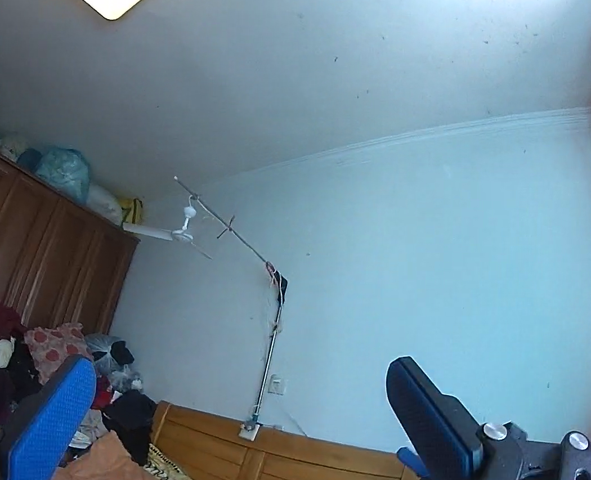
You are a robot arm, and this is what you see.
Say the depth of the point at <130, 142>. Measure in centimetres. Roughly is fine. ~208 centimetres
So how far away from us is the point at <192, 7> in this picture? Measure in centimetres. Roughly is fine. ~117 centimetres
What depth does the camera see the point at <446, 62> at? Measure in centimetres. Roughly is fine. ~135 centimetres
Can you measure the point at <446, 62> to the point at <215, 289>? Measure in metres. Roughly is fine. ~1.80 metres
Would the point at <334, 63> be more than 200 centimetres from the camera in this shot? no
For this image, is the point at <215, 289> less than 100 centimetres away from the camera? no
